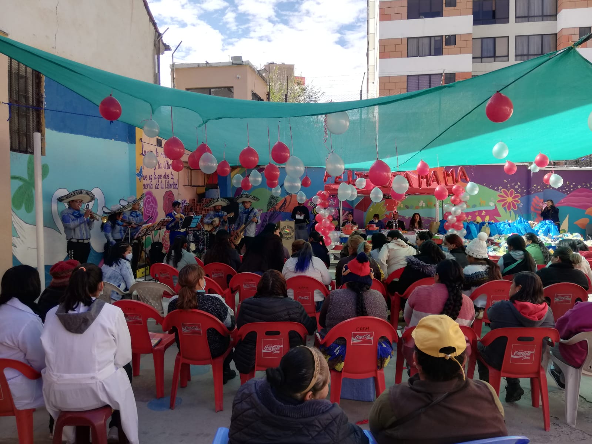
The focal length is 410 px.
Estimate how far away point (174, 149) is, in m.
5.55
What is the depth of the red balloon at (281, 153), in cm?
551.2
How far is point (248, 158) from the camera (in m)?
5.83
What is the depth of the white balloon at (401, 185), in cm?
661.3
